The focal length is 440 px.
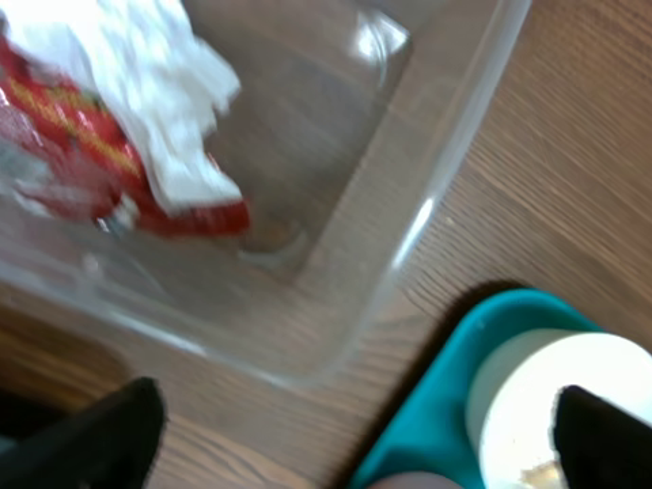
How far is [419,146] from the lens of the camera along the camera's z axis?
0.252m

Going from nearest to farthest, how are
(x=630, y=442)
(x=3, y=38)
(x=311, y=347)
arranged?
(x=630, y=442)
(x=3, y=38)
(x=311, y=347)

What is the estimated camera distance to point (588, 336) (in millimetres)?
226

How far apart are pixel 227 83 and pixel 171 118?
37 millimetres

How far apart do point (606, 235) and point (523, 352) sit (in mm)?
108

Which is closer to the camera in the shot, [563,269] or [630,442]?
[630,442]

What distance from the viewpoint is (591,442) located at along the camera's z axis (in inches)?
3.03

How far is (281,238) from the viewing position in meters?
0.249

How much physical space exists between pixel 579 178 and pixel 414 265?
122 millimetres

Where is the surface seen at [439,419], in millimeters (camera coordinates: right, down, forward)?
(72, 110, 273)

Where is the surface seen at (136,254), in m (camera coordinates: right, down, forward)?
(-0.099, 0.005, 0.240)

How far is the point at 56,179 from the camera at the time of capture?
0.201 m

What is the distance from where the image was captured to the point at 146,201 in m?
0.203

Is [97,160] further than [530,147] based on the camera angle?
No

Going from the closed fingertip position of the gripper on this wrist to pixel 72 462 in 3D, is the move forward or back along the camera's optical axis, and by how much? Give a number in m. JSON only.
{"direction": "back", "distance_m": 0.026}

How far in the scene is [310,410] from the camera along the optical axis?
26.4cm

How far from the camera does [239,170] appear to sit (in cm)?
24.2

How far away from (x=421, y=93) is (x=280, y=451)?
0.226 meters

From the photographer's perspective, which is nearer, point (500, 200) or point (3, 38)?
point (3, 38)

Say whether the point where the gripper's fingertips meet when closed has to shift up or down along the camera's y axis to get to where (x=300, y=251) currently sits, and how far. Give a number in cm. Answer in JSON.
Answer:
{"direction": "up", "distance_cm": 3.0}

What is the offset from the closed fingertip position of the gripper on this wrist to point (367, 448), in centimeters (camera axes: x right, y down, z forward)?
(2.0, 9.3, 17.8)

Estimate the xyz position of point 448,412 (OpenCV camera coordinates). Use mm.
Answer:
(78, 106, 273)

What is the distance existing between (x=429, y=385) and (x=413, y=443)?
0.040 meters

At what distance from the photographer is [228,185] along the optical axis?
204 mm

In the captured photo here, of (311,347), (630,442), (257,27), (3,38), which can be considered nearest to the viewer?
(630,442)

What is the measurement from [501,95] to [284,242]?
0.155m

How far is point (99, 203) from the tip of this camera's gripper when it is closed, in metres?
0.162
